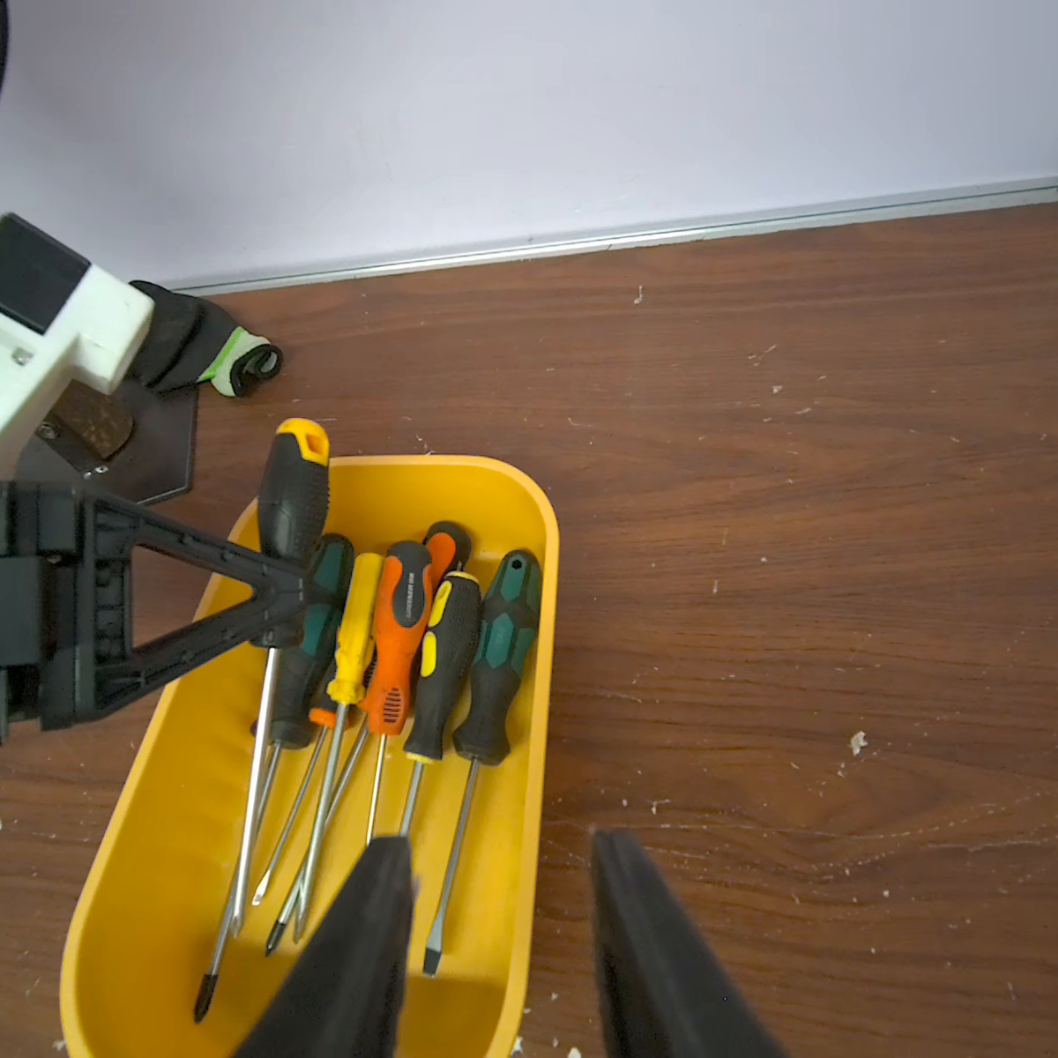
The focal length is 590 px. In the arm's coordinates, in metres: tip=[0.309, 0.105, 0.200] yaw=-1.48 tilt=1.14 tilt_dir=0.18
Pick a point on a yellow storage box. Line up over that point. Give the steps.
Yellow storage box: at (151, 905)
Spot straight below the gripper: (563, 966)
Gap right in the picture ~ -0.163 m
Gap up in the picture ~ 0.017 m
Picture right, in the arm's axes = (cos(yaw), sin(yaw)) = (cos(-1.48), sin(-1.48)) = (0.091, -0.996)
Picture up, in the arm's axes = (-sin(yaw), cos(yaw)) = (0.996, 0.091)
Move = gap right * picture right + gap up * picture up = -0.163 * (0.091, -0.996) + 0.017 * (0.996, 0.091) = (0.002, 0.164) m
New position = tip + move = (0.309, 0.105) + (0.002, 0.164) = (0.311, 0.269) m
Length of the move = sqrt(0.002**2 + 0.164**2) = 0.164 m
Lined up to begin with (within 0.02 m)? 0.164 >= 0.02, so no
